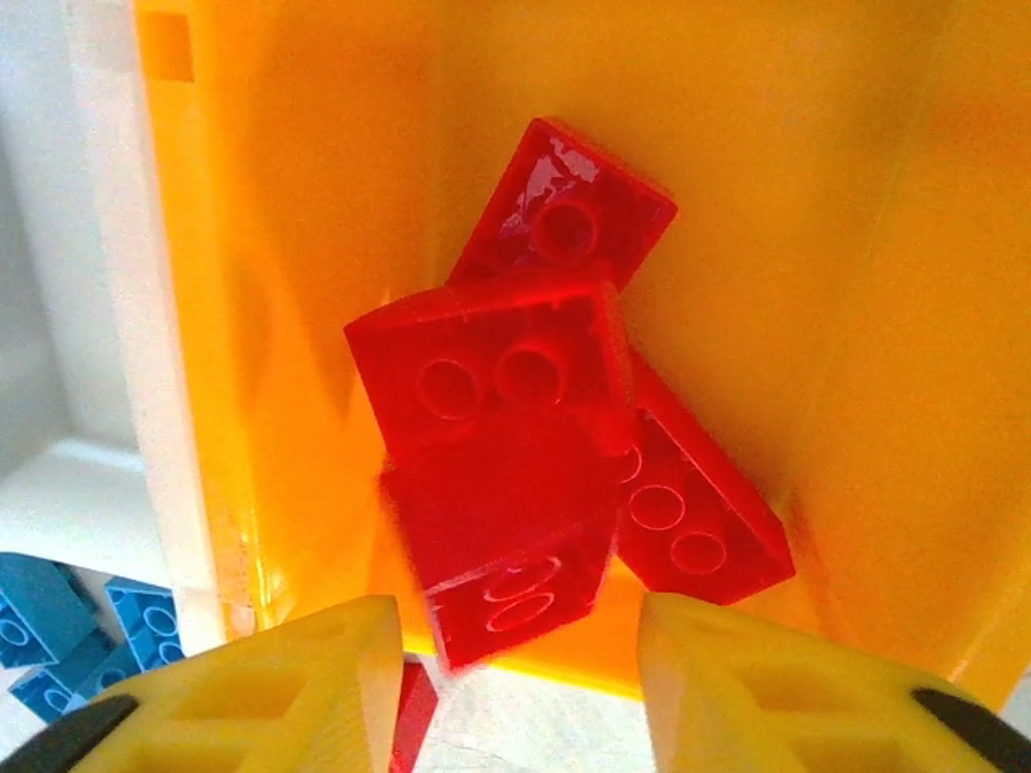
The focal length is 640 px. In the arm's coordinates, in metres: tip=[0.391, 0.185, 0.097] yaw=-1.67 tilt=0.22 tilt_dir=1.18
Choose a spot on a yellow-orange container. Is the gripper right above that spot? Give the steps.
Yellow-orange container: at (832, 297)
Where the gripper would land: (534, 567)
Error right in the image ≈ 0.056 m
Error up in the image ≈ 0.032 m
Image right, in the arm's axes = (cos(yaw), sin(yaw)) = (cos(-1.67), sin(-1.67)) = (-0.099, -0.995)
Image up, in the arm's axes = (-sin(yaw), cos(yaw)) = (0.995, -0.099)
Move = error right × image right + error up × image up = 0.056 × (-0.099, -0.995) + 0.032 × (0.995, -0.099) = (0.026, -0.059) m
Goal = tip + move = (0.391, 0.185) + (0.026, -0.059) = (0.417, 0.126) m
Length of the move = √(0.026² + (-0.059)²) = 0.064 m
Lined up (within 0.02 m)? 0.064 ≥ 0.02, so no
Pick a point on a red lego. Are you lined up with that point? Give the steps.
Red lego: at (567, 205)
Where the gripper would land: (534, 567)
Error right in the image ≈ 0.001 m
Error up in the image ≈ 0.054 m
Image right, in the arm's axes = (cos(yaw), sin(yaw)) = (cos(-1.67), sin(-1.67)) = (-0.099, -0.995)
Image up, in the arm's axes = (-sin(yaw), cos(yaw)) = (0.995, -0.099)
Move = error right × image right + error up × image up = 0.001 × (-0.099, -0.995) + 0.054 × (0.995, -0.099) = (0.054, -0.006) m
Goal = tip + move = (0.391, 0.185) + (0.054, -0.006) = (0.445, 0.179) m
Length of the move = √(0.054² + (-0.006)²) = 0.054 m
Lined up (within 0.02 m)? 0.054 ≥ 0.02, so no
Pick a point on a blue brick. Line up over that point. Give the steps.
Blue brick: at (44, 620)
Where the gripper would land: (534, 567)
Error right in the image ≈ -0.194 m
Error up in the image ≈ -0.099 m
Image right, in the arm's axes = (cos(yaw), sin(yaw)) = (cos(-1.67), sin(-1.67)) = (-0.099, -0.995)
Image up, in the arm's axes = (-sin(yaw), cos(yaw)) = (0.995, -0.099)
Move = error right × image right + error up × image up = -0.194 × (-0.099, -0.995) + (-0.099) × (0.995, -0.099) = (-0.079, 0.203) m
Goal = tip + move = (0.391, 0.185) + (-0.079, 0.203) = (0.312, 0.388) m
Length of the move = √((-0.079)² + 0.203²) = 0.218 m
Lined up before moving (within 0.02 m)? 0.218 ≥ 0.02, so no
